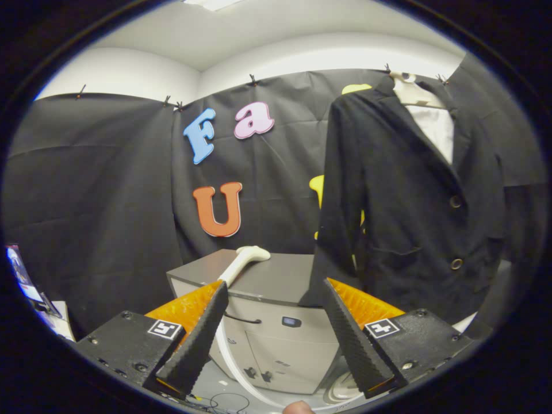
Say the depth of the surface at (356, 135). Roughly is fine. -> 12 inches.
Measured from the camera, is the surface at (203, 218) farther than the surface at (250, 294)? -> Yes.
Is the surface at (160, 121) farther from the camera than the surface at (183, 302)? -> Yes.
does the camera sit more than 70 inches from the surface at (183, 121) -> No.
